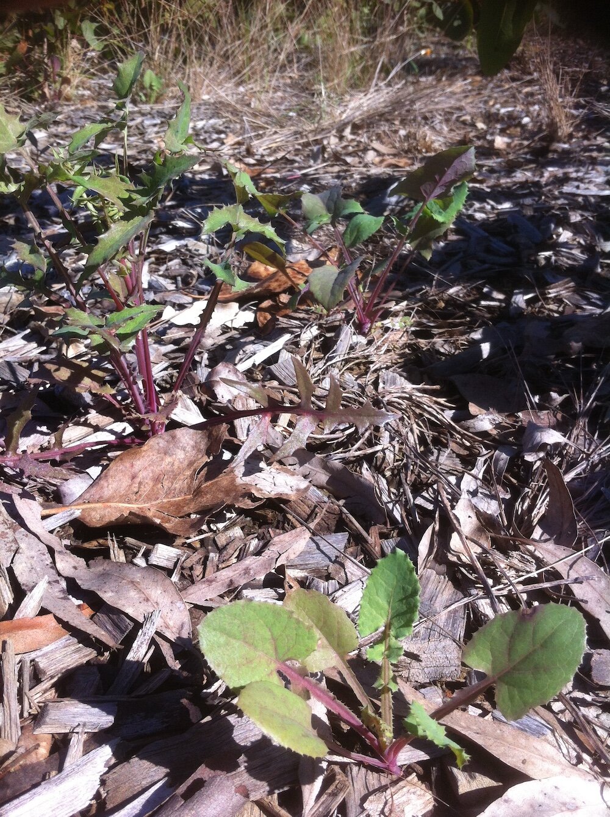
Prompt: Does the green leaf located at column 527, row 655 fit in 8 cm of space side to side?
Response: Yes

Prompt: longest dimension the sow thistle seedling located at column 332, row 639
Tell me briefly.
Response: Somewhere around 11.9 cm.

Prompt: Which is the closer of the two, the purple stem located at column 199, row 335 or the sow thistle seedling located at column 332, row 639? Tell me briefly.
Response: That's the sow thistle seedling.

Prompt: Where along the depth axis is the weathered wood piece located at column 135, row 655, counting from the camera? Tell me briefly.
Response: Estimated at 30.5 cm.

